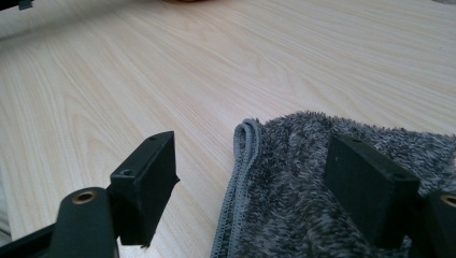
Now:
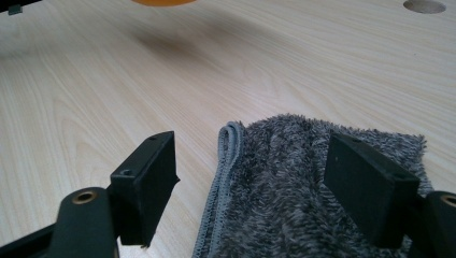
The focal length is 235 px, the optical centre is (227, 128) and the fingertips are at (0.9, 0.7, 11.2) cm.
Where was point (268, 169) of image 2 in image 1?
[287, 169]
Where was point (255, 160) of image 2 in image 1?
[273, 160]
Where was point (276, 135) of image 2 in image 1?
[296, 134]
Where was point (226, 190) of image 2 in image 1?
[244, 191]
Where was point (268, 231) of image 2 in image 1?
[291, 236]
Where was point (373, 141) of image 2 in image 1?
[401, 141]
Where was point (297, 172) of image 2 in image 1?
[322, 174]
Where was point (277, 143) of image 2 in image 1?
[296, 141]
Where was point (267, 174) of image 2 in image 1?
[286, 175]
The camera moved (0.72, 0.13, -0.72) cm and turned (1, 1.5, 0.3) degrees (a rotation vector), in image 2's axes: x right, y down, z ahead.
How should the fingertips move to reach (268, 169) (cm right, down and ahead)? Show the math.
In image 1: (287, 169)
Lens distortion: small
Corrected for the turn = (287, 169) rotated by (-1, -1.5, -0.3) degrees = (281, 173)
Disparity in x = 281 − 268 = 13 px
Pixels from centre = 281 − 227 = 54 px
Depth = (focal length × move right − pixels from centre × move ahead) ÷ disparity = (235 × 0.72 − 54 × (-0.72)) ÷ 13 = (169.2 − (-38.88)) ÷ 13 = 208.08 ÷ 13 = 16.0 cm
Right of the camera = (x − centre x) × depth ÷ focal length = (268 − 227) × 16.0 ÷ 235 = 2.8 cm
Down from the camera = (y − centre y) × depth ÷ focal length = (169 − 128) × 16.0 ÷ 235 = 2.8 cm
From the fingertips = (right, down, depth) − fingertips = (2.8, 2.8, 16.0) − (0.9, 0.7, 11.2) = (1.9, 2.1, 4.8) cm
Between the fingers? no
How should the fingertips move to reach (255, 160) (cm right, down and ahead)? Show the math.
In image 1: (273, 160)
Lens distortion: small
Corrected for the turn = (273, 160) rotated by (-1, -1.5, -0.3) degrees = (267, 164)
Disparity in x = 267 − 255 = 12 px
Pixels from centre = 267 − 227 = 40 px
Depth = (focal length × move right − pixels from centre × move ahead) ÷ disparity = (235 × 0.72 − 40 × (-0.72)) ÷ 12 = (169.2 − (-28.8)) ÷ 12 = 198 ÷ 12 = 16.5 cm
Right of the camera = (x − centre x) × depth ÷ focal length = (255 − 227) × 16.5 ÷ 235 = 2.0 cm
Down from the camera = (y − centre y) × depth ÷ focal length = (160 − 128) × 16.5 ÷ 235 = 2.2 cm
From the fingertips = (right, down, depth) − fingertips = (2.0, 2.2, 16.5) − (0.9, 0.7, 11.2) = (1.1, 1.5, 5.3) cm
Between the fingers? no
